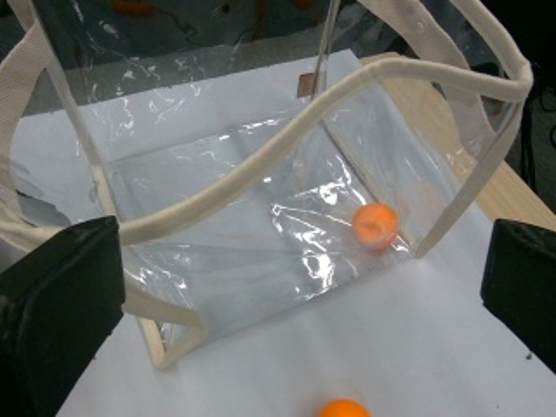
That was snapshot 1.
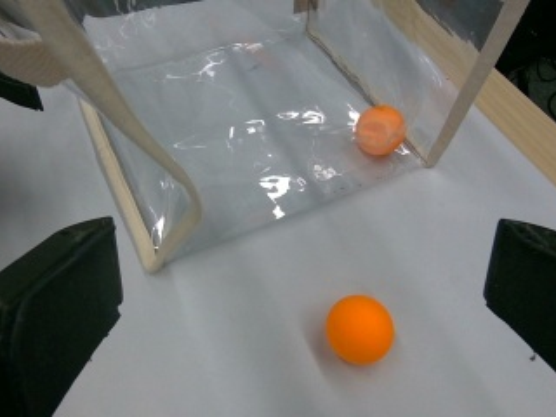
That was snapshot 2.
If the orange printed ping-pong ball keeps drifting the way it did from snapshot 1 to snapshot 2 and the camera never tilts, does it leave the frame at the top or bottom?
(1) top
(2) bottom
(1) top
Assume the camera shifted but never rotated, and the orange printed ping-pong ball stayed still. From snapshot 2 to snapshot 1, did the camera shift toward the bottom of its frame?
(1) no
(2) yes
(1) no
